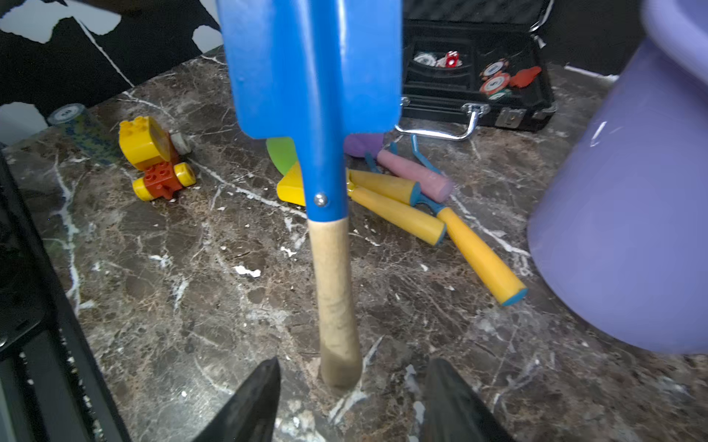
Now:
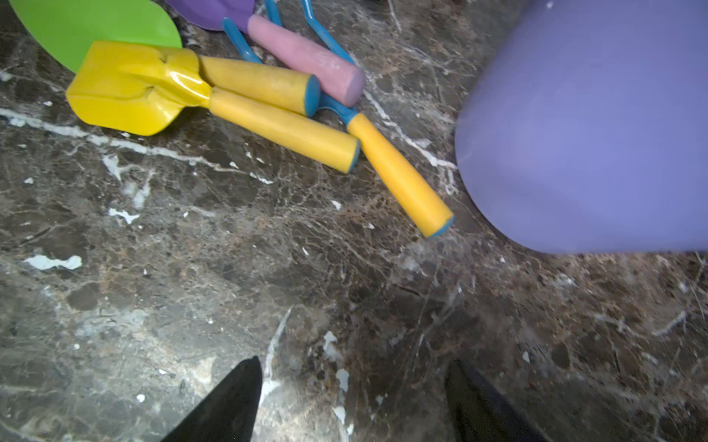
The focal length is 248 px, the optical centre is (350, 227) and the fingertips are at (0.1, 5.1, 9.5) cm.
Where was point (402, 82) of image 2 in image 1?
[481, 191]
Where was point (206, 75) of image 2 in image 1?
[352, 179]
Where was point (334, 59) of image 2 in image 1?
[432, 174]
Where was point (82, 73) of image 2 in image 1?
[286, 175]
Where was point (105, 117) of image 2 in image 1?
[291, 197]
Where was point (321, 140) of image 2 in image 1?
[418, 221]
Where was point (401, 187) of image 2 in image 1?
[478, 261]
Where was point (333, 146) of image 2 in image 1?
[427, 225]
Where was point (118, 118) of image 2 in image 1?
[298, 198]
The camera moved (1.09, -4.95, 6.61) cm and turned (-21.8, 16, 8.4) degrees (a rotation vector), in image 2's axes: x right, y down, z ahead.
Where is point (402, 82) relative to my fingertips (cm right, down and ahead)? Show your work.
Match in image 1: (481, 191)
Lens distortion: small
Without the rotation = (481, 191) rotated by (21.8, -16, -8.4) degrees = (400, 77)
Shift in y = 77 - 82 = -5 px, too small to triangulate
Estimated depth: about 21.9 cm
Right of the camera: about 4.6 cm
Down from the camera: about -11.9 cm
Offset = (right, down, depth) - fingertips = (4.6, -11.9, 21.9) - (0.1, 5.1, 9.5) = (4.5, -17.0, 12.4) cm
Between the fingers? no
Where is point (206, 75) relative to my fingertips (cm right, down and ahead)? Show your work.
Match in image 1: (352, 179)
Lens distortion: small
Without the rotation = (352, 179) rotated by (21.8, -16, -8.4) degrees = (258, 68)
Shift in x = 258 - 206 = 52 px
Pixels from centre = 258 - 350 = -92 px
Depth = (focal length * move right - pixels from centre * move ahead) / shift = (248 * 1.09 - (-92) * 6.61) / 52 = (270.32 - (-608.12)) / 52 = 878.44 / 52 = 16.9 cm
Right of the camera: about -9.9 cm
Down from the camera: about -9.7 cm
Offset = (right, down, depth) - fingertips = (-9.9, -9.7, 16.9) - (0.1, 5.1, 9.5) = (-10.0, -14.8, 7.4) cm
Between the fingers? no
